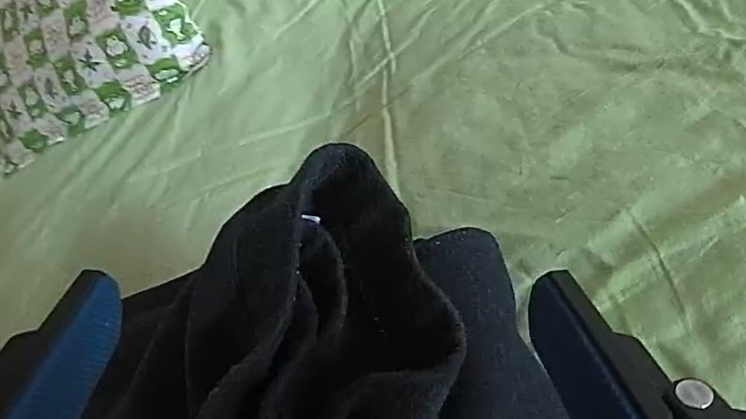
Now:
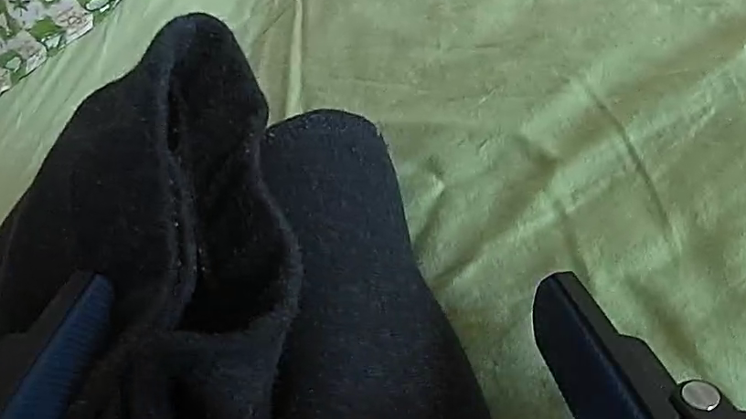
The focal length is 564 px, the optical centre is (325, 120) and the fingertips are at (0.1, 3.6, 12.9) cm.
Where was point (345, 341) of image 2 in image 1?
[498, 377]
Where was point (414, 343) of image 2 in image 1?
[532, 380]
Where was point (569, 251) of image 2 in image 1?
[621, 328]
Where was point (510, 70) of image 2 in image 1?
[578, 200]
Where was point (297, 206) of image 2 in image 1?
[461, 293]
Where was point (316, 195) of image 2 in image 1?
[473, 286]
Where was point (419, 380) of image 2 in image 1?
[538, 401]
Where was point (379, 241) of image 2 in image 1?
[509, 317]
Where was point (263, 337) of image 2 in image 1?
[439, 374]
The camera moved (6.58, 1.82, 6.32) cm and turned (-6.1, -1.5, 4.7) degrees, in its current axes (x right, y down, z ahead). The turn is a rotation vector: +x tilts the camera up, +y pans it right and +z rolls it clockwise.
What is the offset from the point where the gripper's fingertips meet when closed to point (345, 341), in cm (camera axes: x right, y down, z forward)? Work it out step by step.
Match in image 1: (498, 377)
Lens distortion: too large to triangulate
Depth: about 11.3 cm
Right of the camera: about 0.4 cm
Down from the camera: about 4.7 cm
From the fingertips = (right, down, depth) - fingertips = (0.4, 4.7, 11.3) - (0.1, 3.6, 12.9) = (0.3, 1.1, -1.6) cm
Is that point where the fingertips would close? yes
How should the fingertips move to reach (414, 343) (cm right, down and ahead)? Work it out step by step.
Match in image 1: (532, 380)
Lens distortion: too large to triangulate
Depth: about 11.7 cm
Right of the camera: about 2.0 cm
Down from the camera: about 5.0 cm
From the fingertips = (right, down, depth) - fingertips = (2.0, 5.0, 11.7) - (0.1, 3.6, 12.9) = (1.9, 1.4, -1.2) cm
Is that point where the fingertips would close? yes
